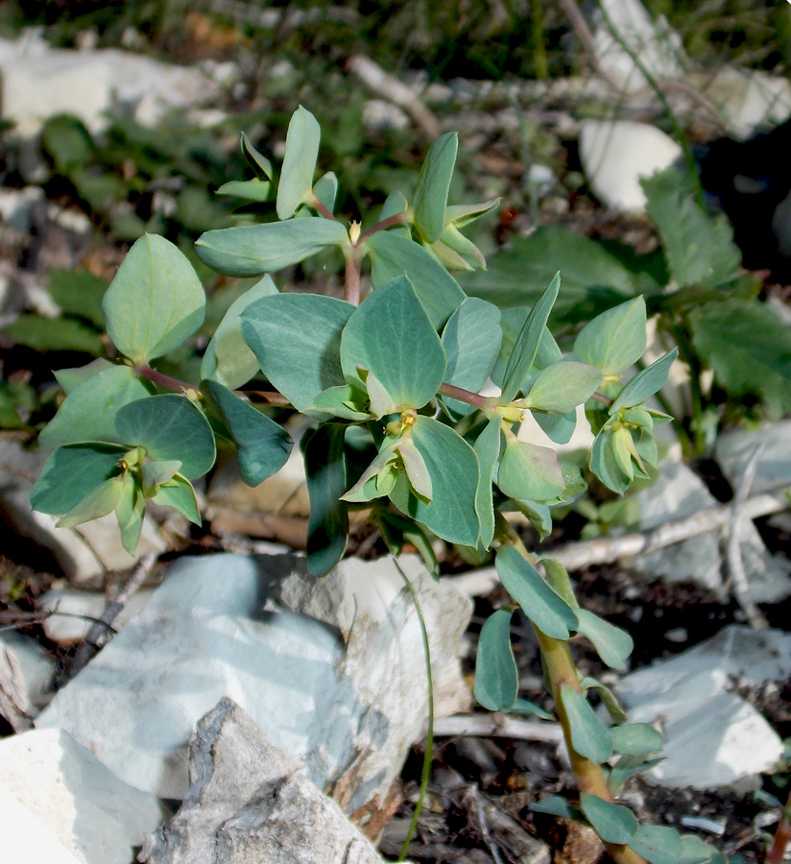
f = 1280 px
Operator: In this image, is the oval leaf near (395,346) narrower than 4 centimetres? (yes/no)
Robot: Yes.
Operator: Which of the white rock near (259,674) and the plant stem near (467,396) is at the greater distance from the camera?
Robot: white rock
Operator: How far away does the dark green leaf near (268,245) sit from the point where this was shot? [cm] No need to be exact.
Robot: 21
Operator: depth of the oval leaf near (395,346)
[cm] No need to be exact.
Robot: 18
